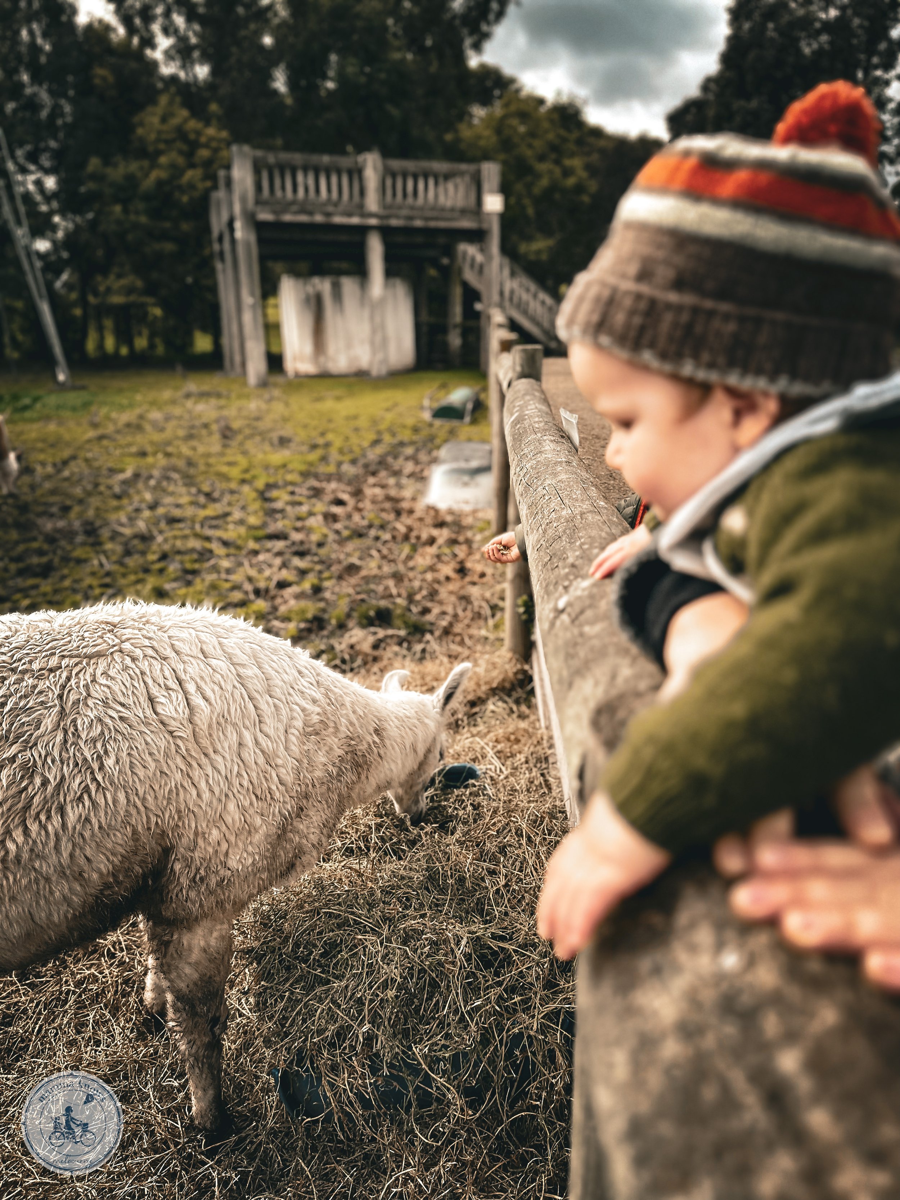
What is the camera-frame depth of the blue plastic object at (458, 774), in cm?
377.3
